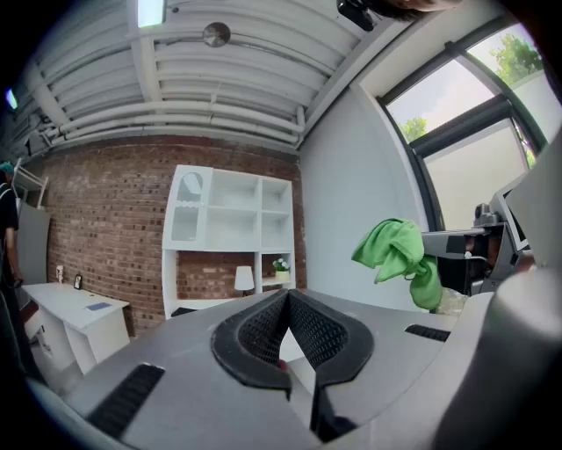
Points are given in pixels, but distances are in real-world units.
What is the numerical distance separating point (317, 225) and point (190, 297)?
4.612 feet

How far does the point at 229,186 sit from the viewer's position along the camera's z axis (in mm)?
1209

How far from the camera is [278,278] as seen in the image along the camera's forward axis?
41.35 inches

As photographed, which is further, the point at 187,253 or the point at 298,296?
the point at 187,253

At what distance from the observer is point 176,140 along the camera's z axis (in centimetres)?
112.0

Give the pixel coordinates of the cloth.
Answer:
(395, 251)

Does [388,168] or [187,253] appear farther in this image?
[187,253]

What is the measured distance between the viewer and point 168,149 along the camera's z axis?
1.069 meters

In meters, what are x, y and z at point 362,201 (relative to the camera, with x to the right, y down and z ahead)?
(0.583, -0.166, 0.885)

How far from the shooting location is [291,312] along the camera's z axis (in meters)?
0.096

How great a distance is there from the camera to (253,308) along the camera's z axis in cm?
7.6

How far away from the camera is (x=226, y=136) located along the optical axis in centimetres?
132.9

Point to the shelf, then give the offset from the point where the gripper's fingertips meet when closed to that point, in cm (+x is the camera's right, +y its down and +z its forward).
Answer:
[229,229], offset (-49.6, -0.2, 105.8)

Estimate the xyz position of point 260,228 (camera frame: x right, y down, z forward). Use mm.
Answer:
(-178, 37, 1042)

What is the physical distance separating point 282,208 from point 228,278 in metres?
0.849

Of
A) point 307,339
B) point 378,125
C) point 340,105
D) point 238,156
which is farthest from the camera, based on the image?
point 238,156

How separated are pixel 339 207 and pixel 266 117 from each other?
1.121 m

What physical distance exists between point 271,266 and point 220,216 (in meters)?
0.695

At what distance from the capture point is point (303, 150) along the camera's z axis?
1.640 m
